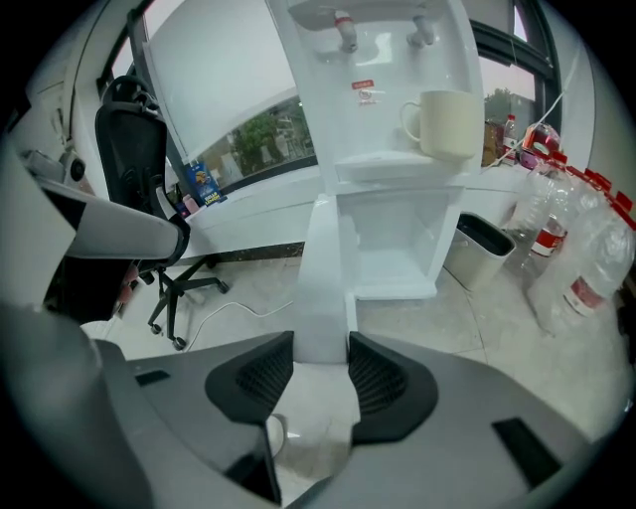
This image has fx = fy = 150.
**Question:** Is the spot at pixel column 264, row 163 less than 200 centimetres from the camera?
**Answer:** yes

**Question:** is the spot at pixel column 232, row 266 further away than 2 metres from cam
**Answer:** no

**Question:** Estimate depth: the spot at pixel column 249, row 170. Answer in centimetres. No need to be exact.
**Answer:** 90 centimetres

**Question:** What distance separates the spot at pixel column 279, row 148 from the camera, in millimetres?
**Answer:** 778 millimetres

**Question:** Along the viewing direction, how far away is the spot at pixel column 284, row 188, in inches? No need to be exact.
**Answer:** 22 inches

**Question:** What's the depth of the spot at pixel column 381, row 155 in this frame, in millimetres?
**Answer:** 210 millimetres

